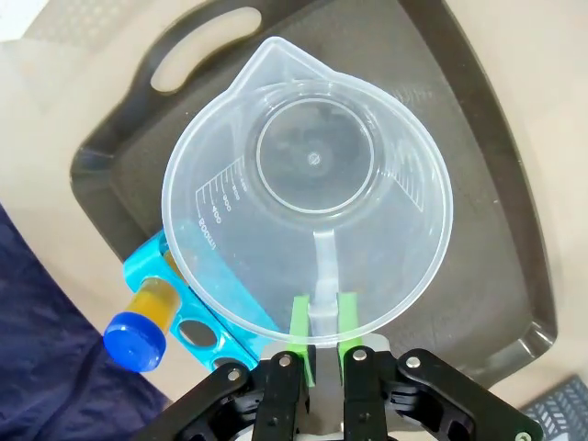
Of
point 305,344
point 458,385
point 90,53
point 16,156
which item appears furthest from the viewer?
point 16,156

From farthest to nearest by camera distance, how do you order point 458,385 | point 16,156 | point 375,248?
1. point 16,156
2. point 375,248
3. point 458,385

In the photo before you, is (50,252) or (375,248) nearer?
(375,248)

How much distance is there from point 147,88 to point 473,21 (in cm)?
23.1

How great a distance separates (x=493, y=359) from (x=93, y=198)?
0.40 meters

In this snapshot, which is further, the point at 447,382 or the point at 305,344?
the point at 305,344

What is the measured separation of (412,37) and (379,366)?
20.0 centimetres

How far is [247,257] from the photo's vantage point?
14.6 centimetres

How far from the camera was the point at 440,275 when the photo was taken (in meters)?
0.25

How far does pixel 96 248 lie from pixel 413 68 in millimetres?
299

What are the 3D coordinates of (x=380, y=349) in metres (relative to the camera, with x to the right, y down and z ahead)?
(0.030, 0.043, 0.109)

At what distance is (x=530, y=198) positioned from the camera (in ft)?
0.65

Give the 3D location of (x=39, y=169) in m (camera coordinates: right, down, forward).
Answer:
(-0.237, -0.052, 0.240)

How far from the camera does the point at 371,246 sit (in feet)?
0.51

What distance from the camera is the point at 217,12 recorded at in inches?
6.40

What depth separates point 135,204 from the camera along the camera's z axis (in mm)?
244

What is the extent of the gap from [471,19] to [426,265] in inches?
7.62

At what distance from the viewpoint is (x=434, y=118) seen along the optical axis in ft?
0.69

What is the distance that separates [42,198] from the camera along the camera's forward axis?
25.2cm

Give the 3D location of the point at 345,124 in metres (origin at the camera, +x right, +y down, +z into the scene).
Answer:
(0.030, -0.061, 0.192)

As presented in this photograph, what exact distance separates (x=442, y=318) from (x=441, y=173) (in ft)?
0.71

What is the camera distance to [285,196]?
206mm

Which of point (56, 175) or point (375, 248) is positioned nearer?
point (375, 248)
